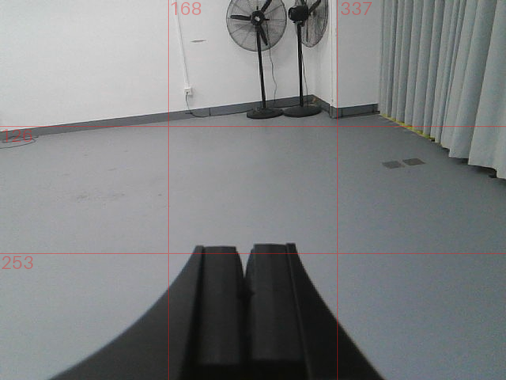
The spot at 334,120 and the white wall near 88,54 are 256 centimetres apart.
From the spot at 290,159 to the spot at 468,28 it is 132 centimetres.
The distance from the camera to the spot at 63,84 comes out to 410 centimetres.
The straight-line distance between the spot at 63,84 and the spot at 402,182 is 348 centimetres.
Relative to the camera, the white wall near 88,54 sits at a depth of 401 centimetres.
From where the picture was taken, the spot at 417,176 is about 232 centimetres away.
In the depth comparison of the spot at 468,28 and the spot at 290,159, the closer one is the spot at 468,28.
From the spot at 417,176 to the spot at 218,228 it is 123 centimetres.
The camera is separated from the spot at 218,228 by 198 centimetres.
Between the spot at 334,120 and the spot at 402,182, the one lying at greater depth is the spot at 334,120.
